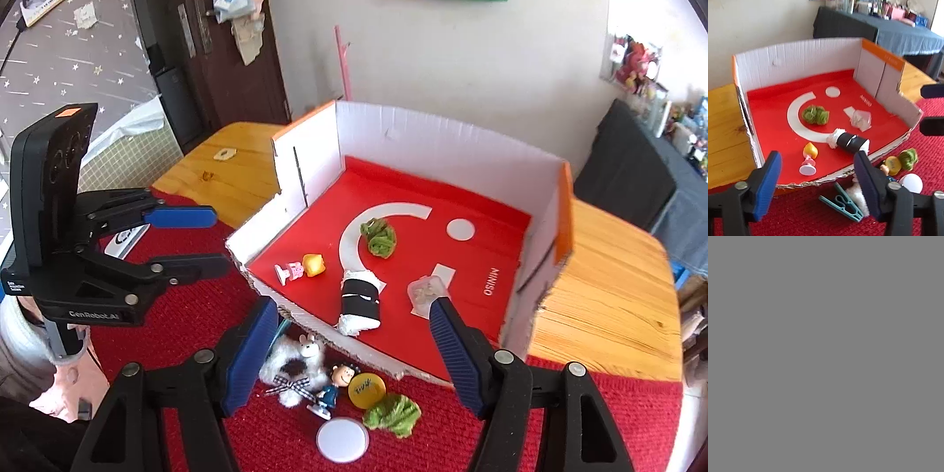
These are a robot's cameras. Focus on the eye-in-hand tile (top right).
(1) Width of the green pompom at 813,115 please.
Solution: Looks like 3.4 cm.
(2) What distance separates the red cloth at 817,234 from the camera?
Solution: 16.1 cm or so.
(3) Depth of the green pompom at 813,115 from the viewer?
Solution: The camera is 28.4 cm from the green pompom at 813,115.
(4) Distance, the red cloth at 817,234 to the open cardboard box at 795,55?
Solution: My estimate is 30.6 cm.
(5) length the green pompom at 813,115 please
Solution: 4.9 cm end to end.
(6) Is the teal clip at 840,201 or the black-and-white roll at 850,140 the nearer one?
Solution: The teal clip is nearer the lens.
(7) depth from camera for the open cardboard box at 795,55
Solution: It's about 31.2 cm away.
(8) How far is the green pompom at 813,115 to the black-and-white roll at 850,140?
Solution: The distance is about 7.9 cm.
